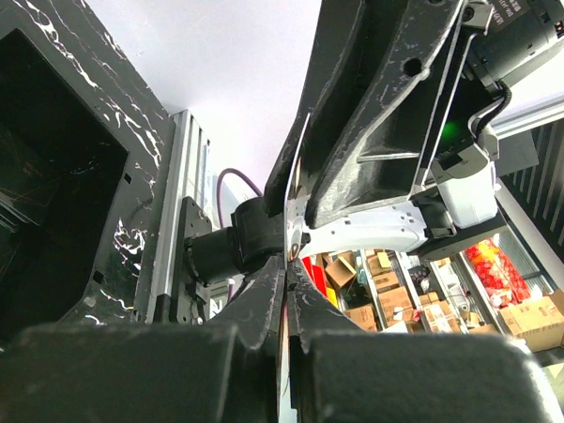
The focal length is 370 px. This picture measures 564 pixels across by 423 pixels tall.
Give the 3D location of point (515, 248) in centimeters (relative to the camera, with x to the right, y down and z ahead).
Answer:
(250.9, 39.4, 384.3)

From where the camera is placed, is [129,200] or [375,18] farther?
[129,200]

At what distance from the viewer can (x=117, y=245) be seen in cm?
35.9

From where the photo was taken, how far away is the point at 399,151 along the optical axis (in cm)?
17.8

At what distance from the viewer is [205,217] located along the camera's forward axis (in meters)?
0.550

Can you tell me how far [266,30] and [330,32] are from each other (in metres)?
0.449

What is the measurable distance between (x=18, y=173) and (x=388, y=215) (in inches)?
15.74

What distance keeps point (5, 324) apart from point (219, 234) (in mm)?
270

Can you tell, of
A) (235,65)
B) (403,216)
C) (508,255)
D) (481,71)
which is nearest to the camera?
(481,71)

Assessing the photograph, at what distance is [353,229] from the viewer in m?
0.453

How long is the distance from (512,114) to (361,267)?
2.824 meters

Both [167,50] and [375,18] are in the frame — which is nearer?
[375,18]

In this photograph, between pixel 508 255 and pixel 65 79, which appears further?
pixel 508 255

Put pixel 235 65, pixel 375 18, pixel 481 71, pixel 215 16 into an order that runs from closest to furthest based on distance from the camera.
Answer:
pixel 375 18 → pixel 481 71 → pixel 215 16 → pixel 235 65

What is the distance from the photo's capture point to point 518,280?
339.5 cm

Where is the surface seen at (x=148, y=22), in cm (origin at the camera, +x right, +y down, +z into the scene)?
(-19.3, -27.4, 53.3)

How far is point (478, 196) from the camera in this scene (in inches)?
16.46

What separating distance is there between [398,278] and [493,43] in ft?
11.186

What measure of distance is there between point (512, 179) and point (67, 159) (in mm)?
4558

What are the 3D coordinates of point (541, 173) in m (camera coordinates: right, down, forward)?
(2.570, -0.380, 3.541)

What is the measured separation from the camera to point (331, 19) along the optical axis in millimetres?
169

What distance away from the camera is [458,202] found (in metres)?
0.426

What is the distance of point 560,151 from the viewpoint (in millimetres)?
3255
